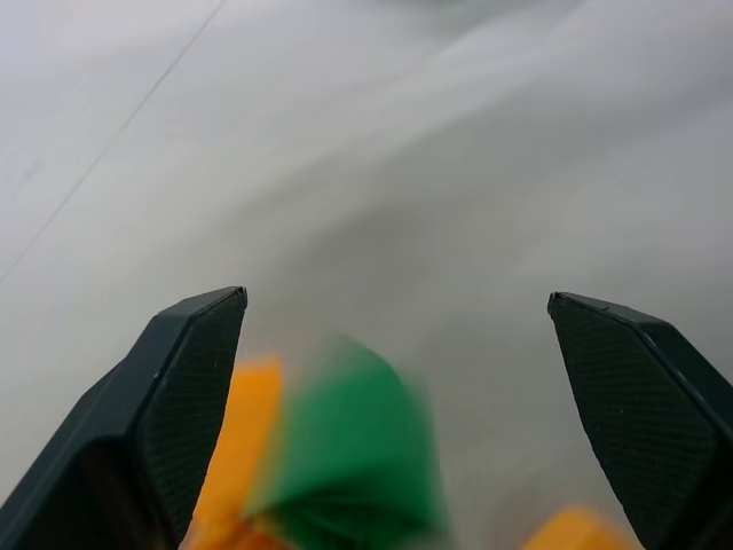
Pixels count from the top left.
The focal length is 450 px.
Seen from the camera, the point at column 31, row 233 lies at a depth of 23.7 centimetres.
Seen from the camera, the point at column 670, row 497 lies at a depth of 6.5 centimetres.
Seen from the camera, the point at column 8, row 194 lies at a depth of 25.6 centimetres.
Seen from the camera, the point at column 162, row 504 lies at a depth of 6.1 centimetres.
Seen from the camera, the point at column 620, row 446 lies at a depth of 7.6 centimetres.
